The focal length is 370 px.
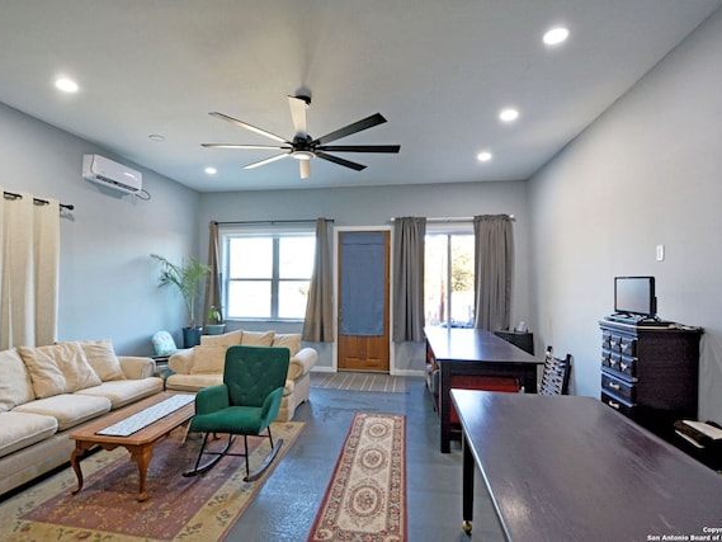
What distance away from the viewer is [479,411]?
165 centimetres

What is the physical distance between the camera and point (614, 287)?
314 centimetres

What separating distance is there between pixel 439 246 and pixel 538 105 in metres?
2.84

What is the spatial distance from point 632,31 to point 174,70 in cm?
312

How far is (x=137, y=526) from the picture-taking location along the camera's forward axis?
81.7 inches

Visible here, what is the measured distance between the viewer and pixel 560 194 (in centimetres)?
452

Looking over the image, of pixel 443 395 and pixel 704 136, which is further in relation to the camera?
pixel 443 395

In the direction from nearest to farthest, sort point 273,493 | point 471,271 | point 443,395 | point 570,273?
point 273,493 < point 443,395 < point 570,273 < point 471,271

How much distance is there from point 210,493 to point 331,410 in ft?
5.84

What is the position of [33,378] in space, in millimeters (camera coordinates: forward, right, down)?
(3021, -2763, 910)

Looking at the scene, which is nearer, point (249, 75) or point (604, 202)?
point (249, 75)

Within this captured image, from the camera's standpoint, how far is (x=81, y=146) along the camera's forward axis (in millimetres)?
4001

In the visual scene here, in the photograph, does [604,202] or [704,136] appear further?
[604,202]

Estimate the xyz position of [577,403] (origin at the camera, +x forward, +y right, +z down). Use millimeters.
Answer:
(1790, 1034, 630)

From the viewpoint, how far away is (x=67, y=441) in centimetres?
268

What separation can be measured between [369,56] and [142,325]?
441 cm

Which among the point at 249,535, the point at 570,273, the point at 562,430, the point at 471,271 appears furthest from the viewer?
the point at 471,271

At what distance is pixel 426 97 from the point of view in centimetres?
314

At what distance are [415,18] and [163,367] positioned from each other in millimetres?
4240

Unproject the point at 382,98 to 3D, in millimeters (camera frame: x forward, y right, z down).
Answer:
(3155, 181, -1476)

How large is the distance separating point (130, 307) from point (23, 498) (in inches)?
105

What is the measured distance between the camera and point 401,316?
18.8ft

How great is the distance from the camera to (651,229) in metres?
2.87
